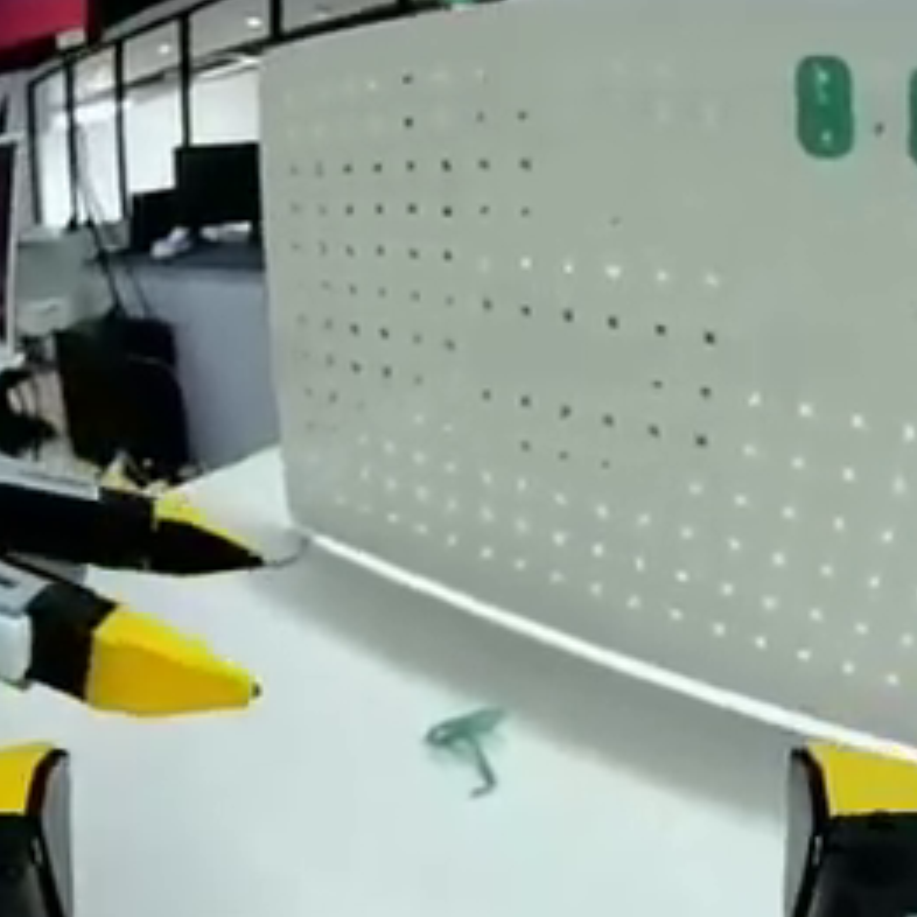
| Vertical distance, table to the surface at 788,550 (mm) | 107 |
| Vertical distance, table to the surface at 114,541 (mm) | 156 |
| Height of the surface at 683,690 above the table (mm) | 0 |
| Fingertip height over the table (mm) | 188 |
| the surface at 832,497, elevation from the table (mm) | 140 |
